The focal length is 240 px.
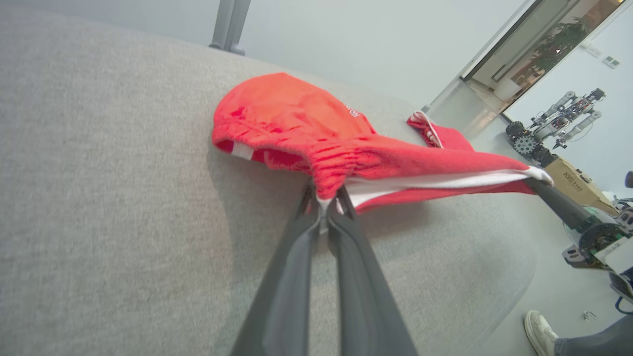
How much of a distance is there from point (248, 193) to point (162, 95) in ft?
0.426

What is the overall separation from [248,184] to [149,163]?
0.077 m

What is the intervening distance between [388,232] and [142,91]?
284mm

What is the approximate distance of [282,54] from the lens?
721mm

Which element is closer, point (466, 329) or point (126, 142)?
point (126, 142)

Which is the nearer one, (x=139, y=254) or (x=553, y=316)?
(x=139, y=254)

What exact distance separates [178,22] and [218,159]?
1.859 feet

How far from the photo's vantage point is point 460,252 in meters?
0.321

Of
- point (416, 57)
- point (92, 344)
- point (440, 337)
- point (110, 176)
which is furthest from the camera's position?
point (416, 57)

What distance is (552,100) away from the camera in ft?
8.826

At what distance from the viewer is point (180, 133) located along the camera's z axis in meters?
0.210

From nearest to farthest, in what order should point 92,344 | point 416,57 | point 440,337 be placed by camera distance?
1. point 92,344
2. point 440,337
3. point 416,57

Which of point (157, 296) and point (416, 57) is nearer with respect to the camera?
point (157, 296)

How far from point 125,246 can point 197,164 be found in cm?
7.8

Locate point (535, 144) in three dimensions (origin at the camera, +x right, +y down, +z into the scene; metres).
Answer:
(2.134, -0.298, 2.296)

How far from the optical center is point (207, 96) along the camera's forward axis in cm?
25.6

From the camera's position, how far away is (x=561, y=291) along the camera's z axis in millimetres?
1118

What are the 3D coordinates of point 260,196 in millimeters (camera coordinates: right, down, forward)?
(-49, 19, 211)

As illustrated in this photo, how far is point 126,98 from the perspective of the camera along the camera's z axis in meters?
0.206

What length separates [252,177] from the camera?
0.718 feet

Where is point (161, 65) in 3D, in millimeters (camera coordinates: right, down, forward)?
(-168, -118, 255)

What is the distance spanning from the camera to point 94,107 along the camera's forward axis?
18.6 centimetres

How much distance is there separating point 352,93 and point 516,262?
40.7 centimetres
